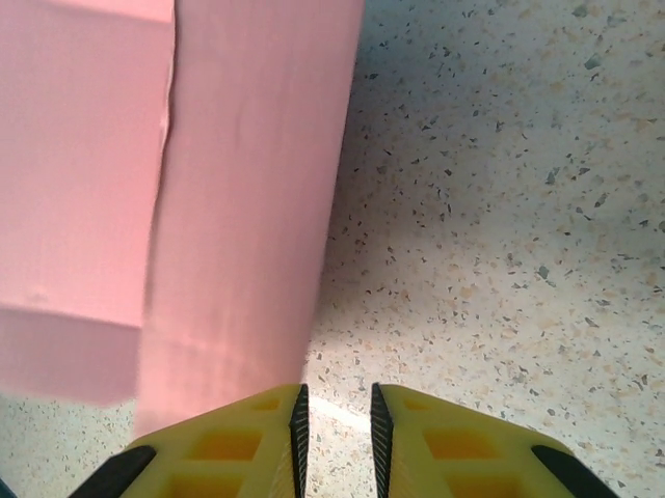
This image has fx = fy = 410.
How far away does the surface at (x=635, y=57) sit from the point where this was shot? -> 4.8 inches
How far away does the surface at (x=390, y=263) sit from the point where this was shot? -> 6.5 inches
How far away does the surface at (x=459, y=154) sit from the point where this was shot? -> 5.9 inches
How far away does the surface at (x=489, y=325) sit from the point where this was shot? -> 5.8 inches
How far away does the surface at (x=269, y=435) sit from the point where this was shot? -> 2.6 inches
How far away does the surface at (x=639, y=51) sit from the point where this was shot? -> 4.7 inches
